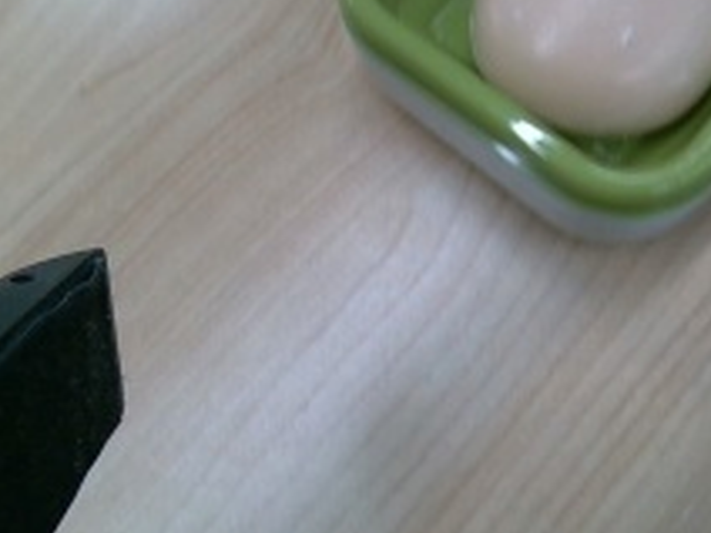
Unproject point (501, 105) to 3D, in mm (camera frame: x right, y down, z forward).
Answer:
(29, -32, 144)

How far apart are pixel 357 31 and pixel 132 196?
3.09 inches

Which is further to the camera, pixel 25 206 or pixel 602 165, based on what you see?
pixel 25 206

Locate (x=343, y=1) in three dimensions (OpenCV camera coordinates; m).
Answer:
(-0.002, -0.058, 0.159)

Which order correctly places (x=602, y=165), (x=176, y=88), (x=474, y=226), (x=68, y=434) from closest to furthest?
(x=68, y=434) → (x=602, y=165) → (x=474, y=226) → (x=176, y=88)

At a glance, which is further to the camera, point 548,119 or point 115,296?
point 115,296

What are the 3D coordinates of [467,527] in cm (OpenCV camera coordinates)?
(2.5, 5.8, 16.1)

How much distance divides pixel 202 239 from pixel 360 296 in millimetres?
45

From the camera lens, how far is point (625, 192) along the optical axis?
13.6 cm

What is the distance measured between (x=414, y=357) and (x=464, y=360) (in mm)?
12

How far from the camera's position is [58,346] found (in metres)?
0.081

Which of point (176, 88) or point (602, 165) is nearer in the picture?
point (602, 165)

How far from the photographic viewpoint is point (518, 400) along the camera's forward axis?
165 millimetres

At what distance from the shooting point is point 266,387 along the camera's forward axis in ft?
0.583

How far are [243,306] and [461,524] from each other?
0.074m

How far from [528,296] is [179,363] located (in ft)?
0.287

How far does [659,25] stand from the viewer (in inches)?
5.56

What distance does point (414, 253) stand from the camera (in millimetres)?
177

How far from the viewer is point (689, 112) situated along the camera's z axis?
151mm

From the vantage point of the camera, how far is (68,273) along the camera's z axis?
0.086m

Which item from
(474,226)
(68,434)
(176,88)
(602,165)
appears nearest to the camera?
(68,434)

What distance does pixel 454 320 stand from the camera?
172mm

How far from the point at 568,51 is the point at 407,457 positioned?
0.095m
